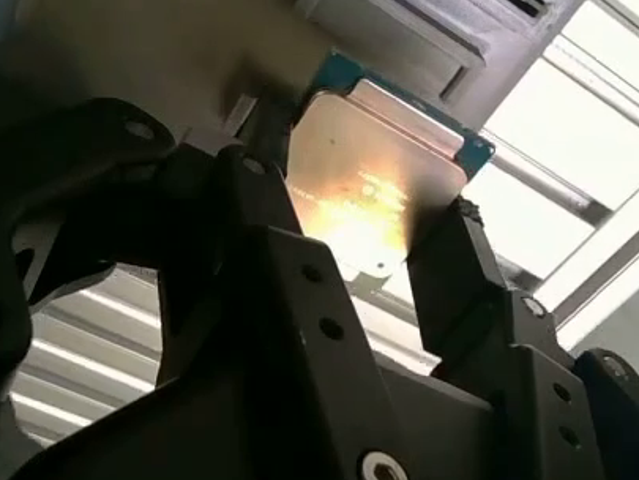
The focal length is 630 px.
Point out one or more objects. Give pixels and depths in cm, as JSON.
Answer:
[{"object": "cpu", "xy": [369, 176], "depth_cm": 14.1}]

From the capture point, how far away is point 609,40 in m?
0.20

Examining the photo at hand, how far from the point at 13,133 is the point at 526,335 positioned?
0.09 meters

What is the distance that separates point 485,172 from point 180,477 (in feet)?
0.61

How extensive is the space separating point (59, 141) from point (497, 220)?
18.1 centimetres

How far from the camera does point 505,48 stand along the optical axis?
0.622 ft

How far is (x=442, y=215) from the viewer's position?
14.8 centimetres

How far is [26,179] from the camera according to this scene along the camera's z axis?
84 mm

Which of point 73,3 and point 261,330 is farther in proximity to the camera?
point 73,3

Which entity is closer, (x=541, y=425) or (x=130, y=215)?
(x=541, y=425)

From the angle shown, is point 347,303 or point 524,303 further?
point 524,303

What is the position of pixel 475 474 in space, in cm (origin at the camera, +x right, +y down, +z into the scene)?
(2.0, 2.9, 8.0)

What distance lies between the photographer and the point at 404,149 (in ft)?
0.45

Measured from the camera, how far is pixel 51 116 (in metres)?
0.10

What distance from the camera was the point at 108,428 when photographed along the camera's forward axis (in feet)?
0.22

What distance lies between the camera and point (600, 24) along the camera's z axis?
19.3cm

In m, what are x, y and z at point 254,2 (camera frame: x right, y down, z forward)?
(-0.019, -0.072, 0.184)

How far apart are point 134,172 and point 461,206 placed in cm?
7.6
